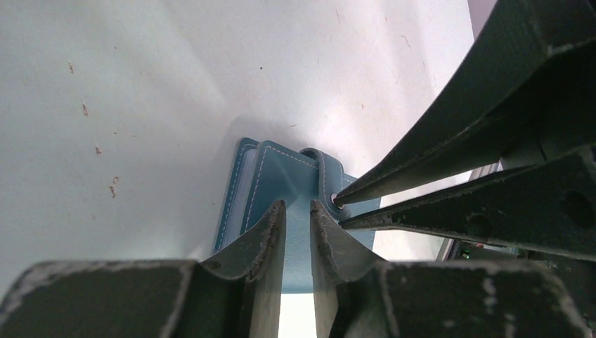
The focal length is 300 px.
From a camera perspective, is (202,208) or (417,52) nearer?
(202,208)

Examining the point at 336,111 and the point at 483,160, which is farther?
the point at 336,111

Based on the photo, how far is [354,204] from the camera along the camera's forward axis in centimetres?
18.4

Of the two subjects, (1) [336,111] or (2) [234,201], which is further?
(1) [336,111]

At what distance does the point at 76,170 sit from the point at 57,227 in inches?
0.81

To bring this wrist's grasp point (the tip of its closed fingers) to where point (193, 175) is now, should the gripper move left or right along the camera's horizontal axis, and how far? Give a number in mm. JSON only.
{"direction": "left", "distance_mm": 48}

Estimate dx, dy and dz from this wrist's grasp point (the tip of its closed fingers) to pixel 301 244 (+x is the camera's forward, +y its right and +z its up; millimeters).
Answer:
(16, 2, -23)

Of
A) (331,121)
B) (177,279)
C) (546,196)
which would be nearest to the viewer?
(177,279)

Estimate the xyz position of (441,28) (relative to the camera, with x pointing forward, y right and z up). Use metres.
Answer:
(0.341, 0.162, 0.161)

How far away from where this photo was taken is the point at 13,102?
0.096 metres

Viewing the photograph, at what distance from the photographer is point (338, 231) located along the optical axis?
101 mm

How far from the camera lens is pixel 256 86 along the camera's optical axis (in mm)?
163

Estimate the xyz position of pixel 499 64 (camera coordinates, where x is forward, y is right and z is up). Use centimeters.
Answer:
(7.4, 5.0, 2.6)

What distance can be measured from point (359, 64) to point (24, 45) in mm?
193

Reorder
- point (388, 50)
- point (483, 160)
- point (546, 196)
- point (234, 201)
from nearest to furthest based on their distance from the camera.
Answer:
1. point (546, 196)
2. point (483, 160)
3. point (234, 201)
4. point (388, 50)

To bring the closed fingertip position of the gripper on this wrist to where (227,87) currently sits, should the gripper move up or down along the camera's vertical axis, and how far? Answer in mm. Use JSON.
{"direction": "up", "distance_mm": 59}

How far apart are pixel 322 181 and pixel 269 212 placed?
0.165 feet

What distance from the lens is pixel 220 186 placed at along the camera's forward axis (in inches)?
5.89

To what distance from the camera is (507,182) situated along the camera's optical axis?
3.09 inches

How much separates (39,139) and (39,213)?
0.025m

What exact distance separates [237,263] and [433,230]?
7.1 cm

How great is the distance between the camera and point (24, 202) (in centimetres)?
9.8

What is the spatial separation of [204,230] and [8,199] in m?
0.070

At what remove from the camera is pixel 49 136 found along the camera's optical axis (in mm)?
102

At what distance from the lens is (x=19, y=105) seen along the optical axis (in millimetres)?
97

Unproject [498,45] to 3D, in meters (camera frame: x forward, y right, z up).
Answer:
(0.073, 0.049, 0.030)

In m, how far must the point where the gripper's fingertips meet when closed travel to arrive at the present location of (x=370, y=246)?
0.078
